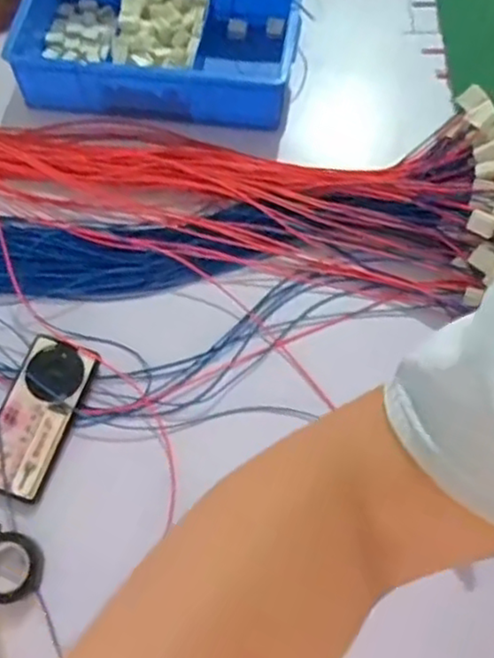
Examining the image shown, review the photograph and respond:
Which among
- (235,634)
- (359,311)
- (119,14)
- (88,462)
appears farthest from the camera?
(119,14)

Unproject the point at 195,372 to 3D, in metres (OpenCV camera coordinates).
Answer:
(-0.054, 0.045, 0.696)

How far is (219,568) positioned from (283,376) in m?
0.463

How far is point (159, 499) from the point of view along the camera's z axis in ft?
2.124

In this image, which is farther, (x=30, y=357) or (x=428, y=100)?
(x=428, y=100)

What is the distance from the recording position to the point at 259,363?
70.7 centimetres

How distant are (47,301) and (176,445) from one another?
0.708 feet

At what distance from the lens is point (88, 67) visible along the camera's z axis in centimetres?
78.3

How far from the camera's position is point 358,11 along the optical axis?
89.4 cm

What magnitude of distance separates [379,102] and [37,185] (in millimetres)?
456

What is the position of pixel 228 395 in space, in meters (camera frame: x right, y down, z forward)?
(-0.019, 0.068, 0.689)

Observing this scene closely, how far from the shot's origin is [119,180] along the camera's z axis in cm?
77.4

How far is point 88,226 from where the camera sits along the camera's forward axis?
0.760 m

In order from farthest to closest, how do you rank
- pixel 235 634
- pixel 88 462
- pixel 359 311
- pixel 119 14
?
pixel 119 14 > pixel 359 311 > pixel 88 462 > pixel 235 634

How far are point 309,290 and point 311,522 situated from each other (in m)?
0.505

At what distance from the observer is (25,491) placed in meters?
0.639

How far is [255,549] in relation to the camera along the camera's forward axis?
247mm

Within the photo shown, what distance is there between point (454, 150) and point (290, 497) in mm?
584

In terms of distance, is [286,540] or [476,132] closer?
[286,540]

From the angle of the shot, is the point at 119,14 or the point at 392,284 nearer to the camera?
the point at 392,284

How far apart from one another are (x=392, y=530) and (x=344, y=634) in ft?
0.131

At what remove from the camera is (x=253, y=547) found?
248mm

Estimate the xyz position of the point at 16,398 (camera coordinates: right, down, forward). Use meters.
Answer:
(-0.234, 0.070, 0.672)
